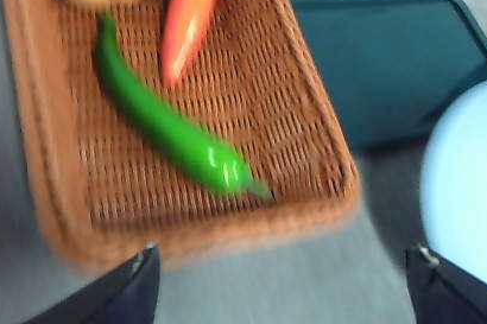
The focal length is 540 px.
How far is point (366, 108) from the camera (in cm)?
47.0
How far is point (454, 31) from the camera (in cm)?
57.7
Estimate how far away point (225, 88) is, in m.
0.413
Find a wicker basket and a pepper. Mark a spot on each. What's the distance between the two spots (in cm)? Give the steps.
Wicker basket: at (108, 197), depth ≈ 33.7 cm
Pepper: at (209, 159), depth ≈ 34.4 cm
Difference across the image ≈ 6.6 cm
Depth difference = 34.4 − 33.7 = 0.7 cm
Total distance = √(difference across the image² + depth difference²) = √(6.6² + 0.7²) = 6.6 cm
